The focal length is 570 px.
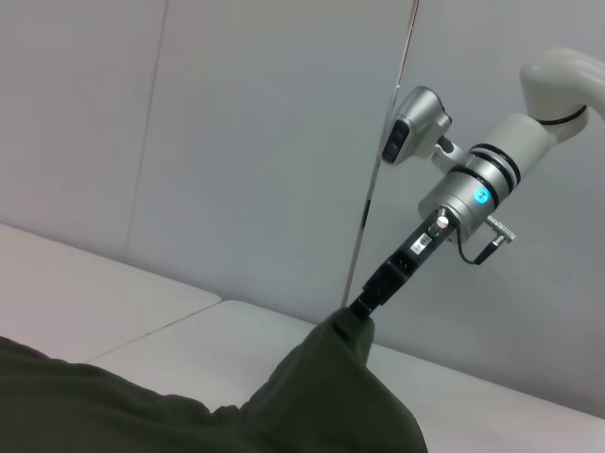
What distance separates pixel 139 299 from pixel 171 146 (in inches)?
9.60

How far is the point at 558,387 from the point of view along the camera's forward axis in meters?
0.746

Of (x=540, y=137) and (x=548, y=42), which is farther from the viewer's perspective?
(x=548, y=42)

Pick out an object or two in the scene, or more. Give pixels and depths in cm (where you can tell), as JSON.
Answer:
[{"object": "shirt", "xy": [311, 406]}, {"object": "grey wall", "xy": [235, 142], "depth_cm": 84.2}]

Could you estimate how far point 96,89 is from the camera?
2.948 ft

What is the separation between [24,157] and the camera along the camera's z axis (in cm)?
95.3

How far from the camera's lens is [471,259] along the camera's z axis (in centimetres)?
76.0

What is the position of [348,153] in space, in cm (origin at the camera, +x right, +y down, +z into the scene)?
(7.2, -10.6, 79.5)

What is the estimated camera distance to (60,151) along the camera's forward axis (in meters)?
0.931

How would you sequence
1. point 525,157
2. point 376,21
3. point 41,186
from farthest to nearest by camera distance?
point 41,186 → point 376,21 → point 525,157

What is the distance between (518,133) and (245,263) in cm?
45.6

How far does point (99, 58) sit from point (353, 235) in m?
0.476

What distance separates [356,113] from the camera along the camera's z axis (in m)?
0.786

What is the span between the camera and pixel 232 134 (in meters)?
0.843

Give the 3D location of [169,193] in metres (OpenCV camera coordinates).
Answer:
(-0.194, -0.055, 0.884)

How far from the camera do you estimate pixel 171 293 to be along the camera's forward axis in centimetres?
82.1

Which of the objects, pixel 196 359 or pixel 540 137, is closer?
pixel 540 137

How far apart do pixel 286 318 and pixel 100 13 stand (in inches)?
21.27
